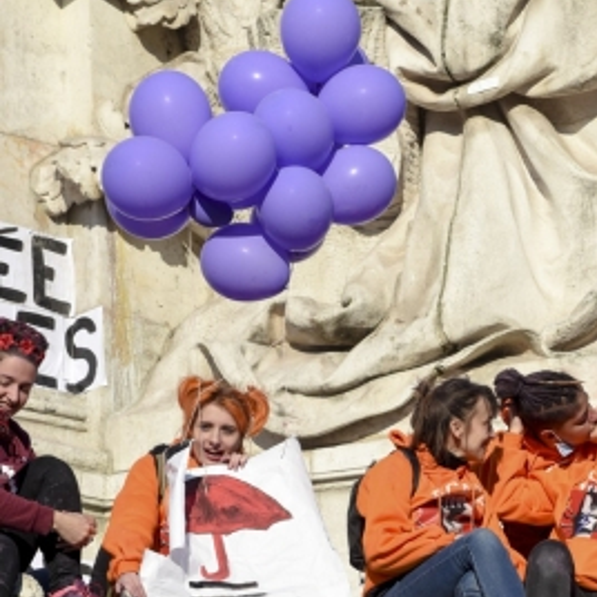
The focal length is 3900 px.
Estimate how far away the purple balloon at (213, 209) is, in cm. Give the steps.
Opposite edges: (191, 203), (231, 220)
Actual span ≈ 17.6 cm
Span in the image = √((231 − 191)² + (220 − 203)²) = 43 px
Depth = focal length × actual span ÷ span in the image = 3900 × 17.6 ÷ 43 = 1596.3 cm
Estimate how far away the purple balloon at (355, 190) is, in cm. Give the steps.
Opposite edges: (358, 145), (358, 225)
Actual span ≈ 32.5 cm
Span in the image = 225 − 145 = 80 px
Depth = focal length × actual span ÷ span in the image = 3900 × 32.5 ÷ 80 = 1584.4 cm
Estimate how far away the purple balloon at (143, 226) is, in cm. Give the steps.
Opposite edges: (109, 216), (191, 218)
Actual span ≈ 32.8 cm
Span in the image = √((191 − 109)² + (218 − 216)²) = 82 px
Depth = focal length × actual span ÷ span in the image = 3900 × 32.8 ÷ 82 = 1560.0 cm
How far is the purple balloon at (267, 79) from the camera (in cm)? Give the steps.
Opposite edges: (218, 87), (307, 87)
Actual span ≈ 36.1 cm
Span in the image = 307 − 218 = 89 px
Depth = focal length × actual span ÷ span in the image = 3900 × 36.1 ÷ 89 = 1581.9 cm
